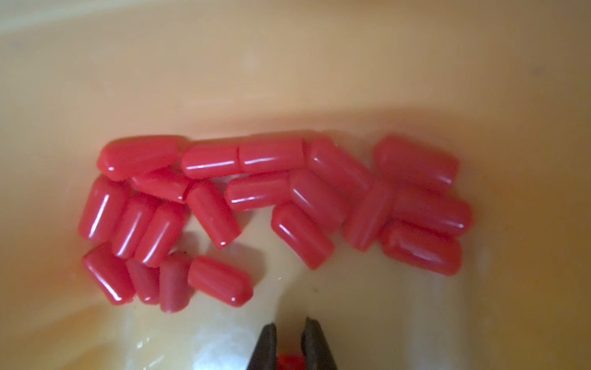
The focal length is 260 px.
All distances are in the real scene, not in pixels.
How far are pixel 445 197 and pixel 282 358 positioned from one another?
2.94 inches

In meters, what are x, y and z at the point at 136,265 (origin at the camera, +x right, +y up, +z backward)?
(-0.059, -0.028, -0.095)

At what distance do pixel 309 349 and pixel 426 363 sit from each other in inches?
1.62

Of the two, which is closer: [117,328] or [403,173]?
[403,173]

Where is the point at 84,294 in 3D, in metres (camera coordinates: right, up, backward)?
(-0.077, -0.037, -0.093)

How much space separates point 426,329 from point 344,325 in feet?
0.088

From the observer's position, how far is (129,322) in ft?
0.338

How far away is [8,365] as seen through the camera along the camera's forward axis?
0.073 metres

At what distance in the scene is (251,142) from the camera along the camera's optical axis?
85 mm

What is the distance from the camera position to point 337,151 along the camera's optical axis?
0.269 ft

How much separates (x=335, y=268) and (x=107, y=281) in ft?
0.270

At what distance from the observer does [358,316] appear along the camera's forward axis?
0.091 metres

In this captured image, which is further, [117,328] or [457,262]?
[117,328]

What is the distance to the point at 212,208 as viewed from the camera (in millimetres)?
88

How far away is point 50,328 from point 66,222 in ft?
0.106

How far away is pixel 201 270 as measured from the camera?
0.297ft

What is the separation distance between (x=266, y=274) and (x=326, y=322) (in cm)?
2.6

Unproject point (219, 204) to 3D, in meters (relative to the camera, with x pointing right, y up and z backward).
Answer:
(-0.026, -0.006, -0.089)

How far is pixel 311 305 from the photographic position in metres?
0.093

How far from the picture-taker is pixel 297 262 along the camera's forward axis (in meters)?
0.093
